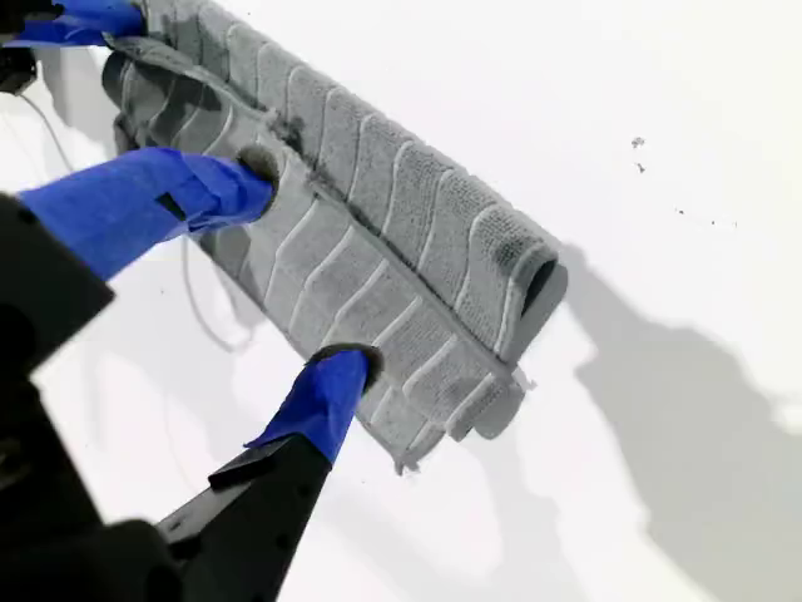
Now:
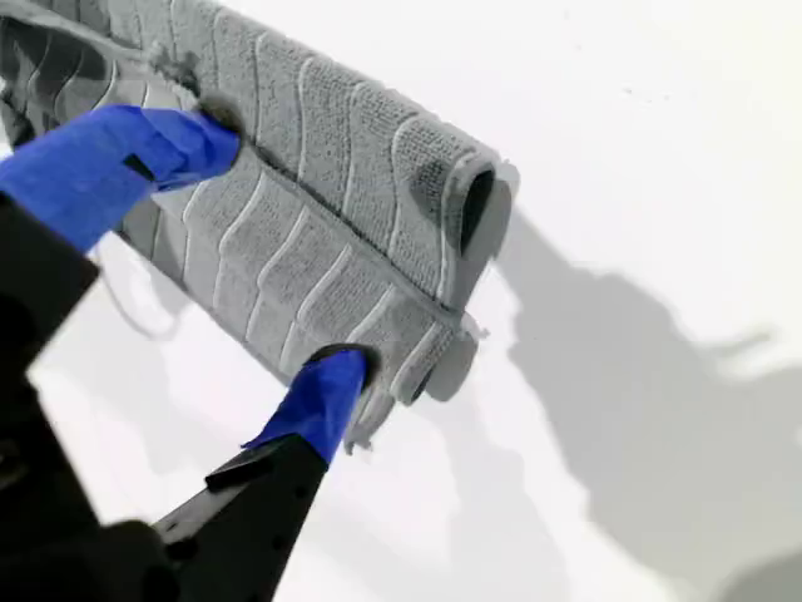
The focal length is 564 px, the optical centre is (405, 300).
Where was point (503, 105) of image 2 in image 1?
[567, 203]
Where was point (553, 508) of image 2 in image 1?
[580, 546]
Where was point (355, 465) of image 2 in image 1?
[402, 486]
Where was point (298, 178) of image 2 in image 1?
[382, 236]
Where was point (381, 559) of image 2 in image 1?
[419, 572]
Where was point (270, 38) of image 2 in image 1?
[375, 120]
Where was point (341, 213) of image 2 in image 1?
[416, 270]
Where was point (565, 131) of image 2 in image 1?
[619, 230]
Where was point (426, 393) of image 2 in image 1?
[475, 431]
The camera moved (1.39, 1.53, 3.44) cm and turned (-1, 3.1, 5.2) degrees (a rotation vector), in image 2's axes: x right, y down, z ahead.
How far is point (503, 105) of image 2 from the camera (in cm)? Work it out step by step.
Same point in image 1: (567, 203)
Lens distortion: small
With the camera's turn undone = (567, 203) rotated by (1, -3.1, -5.2) degrees = (525, 181)
Disparity in y = 181 − 105 = 76 px
Pixels from centre = 181 − 300 = -119 px
Depth = (focal length × move down − pixels from centre × move ahead) / disparity = (564 × 1.53 − (-119) × 3.44) / 76 = (862.92 − (-409.36)) / 76 = 1272.28 / 76 = 16.7 cm
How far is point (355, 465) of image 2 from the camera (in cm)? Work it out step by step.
Same point in image 1: (402, 486)
Lens distortion: small
With the camera's turn undone = (402, 486) rotated by (1, -3.1, -5.2) degrees = (388, 476)
Disparity in x = 388 − 355 = 33 px
Pixels from centre = 388 − 405 = -17 px
Depth = (focal length × move right − pixels from centre × move ahead) / disparity = (564 × 1.39 − (-17) × 3.44) / 33 = (783.96 − (-58.48)) / 33 = 842.44 / 33 = 25.5 cm
